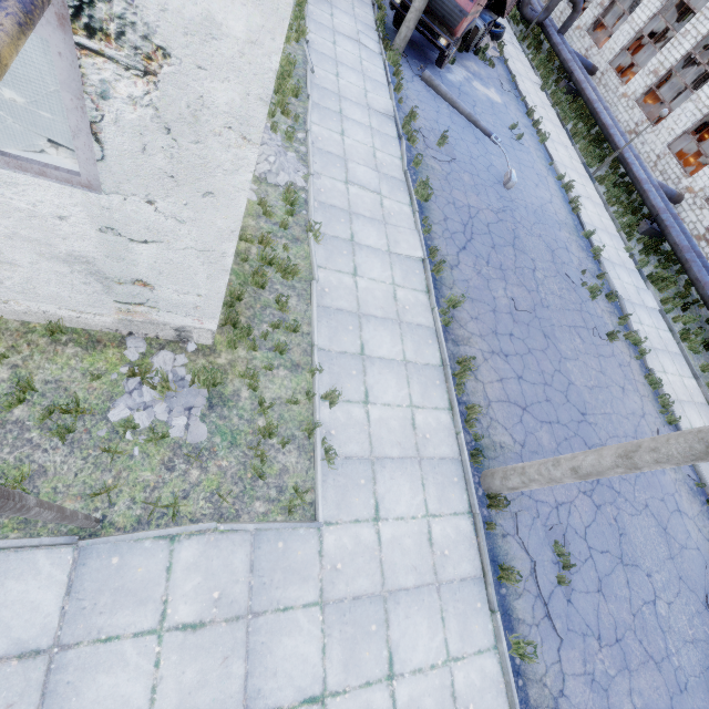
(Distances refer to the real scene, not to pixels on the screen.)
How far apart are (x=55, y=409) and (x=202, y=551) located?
2.65 metres

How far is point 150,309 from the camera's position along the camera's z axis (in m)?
4.86

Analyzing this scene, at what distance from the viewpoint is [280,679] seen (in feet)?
14.5

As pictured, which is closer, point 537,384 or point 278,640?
point 278,640

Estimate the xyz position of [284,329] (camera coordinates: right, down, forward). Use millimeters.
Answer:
(-1305, -462, 6574)

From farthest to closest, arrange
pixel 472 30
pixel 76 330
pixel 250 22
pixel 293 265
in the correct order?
pixel 472 30 > pixel 293 265 > pixel 76 330 > pixel 250 22

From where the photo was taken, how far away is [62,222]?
3.45 m

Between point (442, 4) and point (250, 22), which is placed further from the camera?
point (442, 4)

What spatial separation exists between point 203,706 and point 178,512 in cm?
211

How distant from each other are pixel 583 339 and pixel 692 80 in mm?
45106

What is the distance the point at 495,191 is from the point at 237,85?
1256 cm

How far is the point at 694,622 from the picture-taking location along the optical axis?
791 cm

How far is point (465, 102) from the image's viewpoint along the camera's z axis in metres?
15.2

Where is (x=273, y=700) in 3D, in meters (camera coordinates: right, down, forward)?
(-0.99, 4.21, 4.31)

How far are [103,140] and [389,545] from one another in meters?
6.15

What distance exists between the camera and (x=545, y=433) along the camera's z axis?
333 inches

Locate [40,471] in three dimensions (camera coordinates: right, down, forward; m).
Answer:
(-3.80, 1.41, 4.29)

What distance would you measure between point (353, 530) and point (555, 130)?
74.6ft

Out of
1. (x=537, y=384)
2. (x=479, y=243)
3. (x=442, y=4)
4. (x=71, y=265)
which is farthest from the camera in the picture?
(x=442, y=4)

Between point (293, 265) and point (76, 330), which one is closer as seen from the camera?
point (76, 330)

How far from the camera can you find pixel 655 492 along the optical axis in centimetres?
931

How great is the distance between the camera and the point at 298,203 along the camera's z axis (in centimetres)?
818

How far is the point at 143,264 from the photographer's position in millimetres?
4055
